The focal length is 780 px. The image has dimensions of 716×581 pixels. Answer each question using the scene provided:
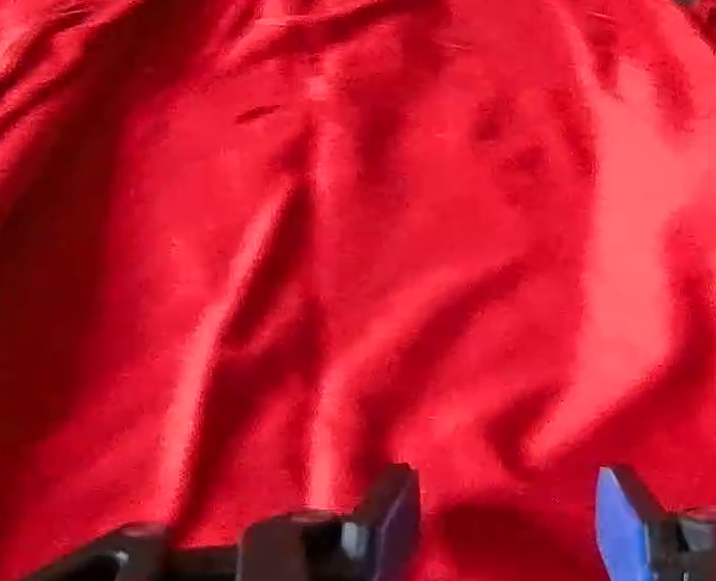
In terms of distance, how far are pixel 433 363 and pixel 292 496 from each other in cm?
5.1

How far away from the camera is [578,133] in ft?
0.84

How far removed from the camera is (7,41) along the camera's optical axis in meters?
0.25

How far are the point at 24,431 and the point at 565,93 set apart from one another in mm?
210

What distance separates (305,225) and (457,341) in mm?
57

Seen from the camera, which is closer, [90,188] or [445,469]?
[445,469]

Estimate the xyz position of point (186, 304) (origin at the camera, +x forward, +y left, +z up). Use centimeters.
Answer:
(20.6, 4.7, -0.4)

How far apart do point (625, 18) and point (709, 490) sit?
20.9 cm

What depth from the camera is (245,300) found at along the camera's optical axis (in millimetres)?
205

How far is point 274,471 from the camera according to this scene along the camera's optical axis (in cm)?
18.1

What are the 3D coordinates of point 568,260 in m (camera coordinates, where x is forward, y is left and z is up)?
(0.219, -0.061, 0.009)

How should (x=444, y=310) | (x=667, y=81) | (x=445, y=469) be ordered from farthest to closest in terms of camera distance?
1. (x=667, y=81)
2. (x=444, y=310)
3. (x=445, y=469)

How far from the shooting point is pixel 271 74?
0.26 meters

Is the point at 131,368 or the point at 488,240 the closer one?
the point at 131,368

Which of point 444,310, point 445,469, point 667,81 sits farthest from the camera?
point 667,81

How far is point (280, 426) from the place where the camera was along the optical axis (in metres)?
0.19

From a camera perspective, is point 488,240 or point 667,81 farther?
point 667,81

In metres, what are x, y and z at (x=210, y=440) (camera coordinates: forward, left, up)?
(0.183, 0.036, -0.036)

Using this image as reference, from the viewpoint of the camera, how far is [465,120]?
0.25 meters

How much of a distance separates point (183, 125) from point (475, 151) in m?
0.10

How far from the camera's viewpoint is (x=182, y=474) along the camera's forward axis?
0.18 m

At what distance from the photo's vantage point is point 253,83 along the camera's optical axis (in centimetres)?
25.8
